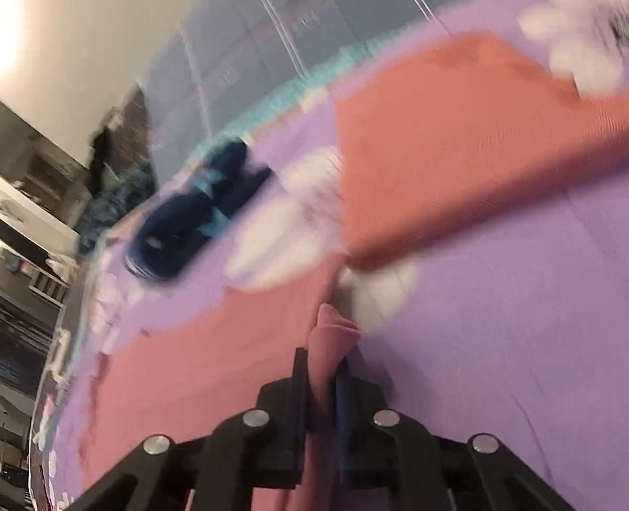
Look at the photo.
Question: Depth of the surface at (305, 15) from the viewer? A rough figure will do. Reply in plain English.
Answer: 60 cm.

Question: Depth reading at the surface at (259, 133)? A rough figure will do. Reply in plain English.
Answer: Depth: 65 cm.

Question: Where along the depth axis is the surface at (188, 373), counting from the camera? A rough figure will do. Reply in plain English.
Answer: Roughly 20 cm.

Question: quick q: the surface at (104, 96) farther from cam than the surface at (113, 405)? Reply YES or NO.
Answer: YES

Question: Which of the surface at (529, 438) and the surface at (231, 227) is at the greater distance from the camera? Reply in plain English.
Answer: It would be the surface at (231, 227).

